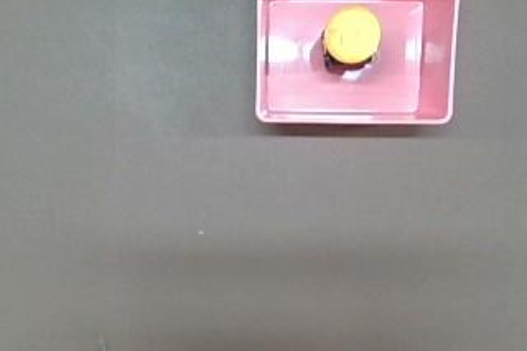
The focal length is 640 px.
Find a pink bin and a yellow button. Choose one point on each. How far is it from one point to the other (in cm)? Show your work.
Pink bin: at (407, 86), depth ≈ 52.7 cm
Yellow button: at (353, 30), depth ≈ 44.3 cm
Offset in the image plane ≈ 6.2 cm
Depth offset = 52.7 - 44.3 = 8.4 cm
Straight-line distance = √(offset in the image plane² + depth offset²) = √(6.2² + 8.4²) = 10.4 cm
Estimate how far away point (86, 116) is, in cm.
53.9
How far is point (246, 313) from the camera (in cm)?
57.0
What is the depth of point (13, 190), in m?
0.552
